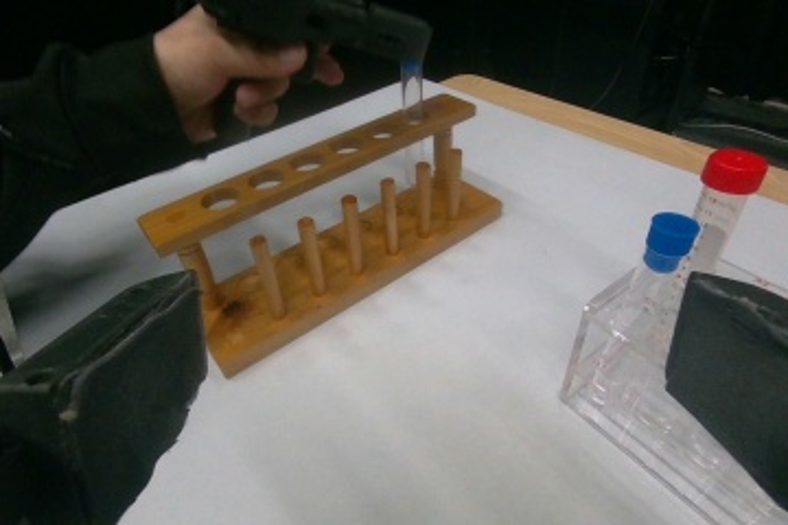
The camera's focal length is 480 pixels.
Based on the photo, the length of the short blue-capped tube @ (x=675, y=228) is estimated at 23 mm.
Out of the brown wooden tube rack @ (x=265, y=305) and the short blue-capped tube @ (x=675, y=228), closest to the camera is the short blue-capped tube.
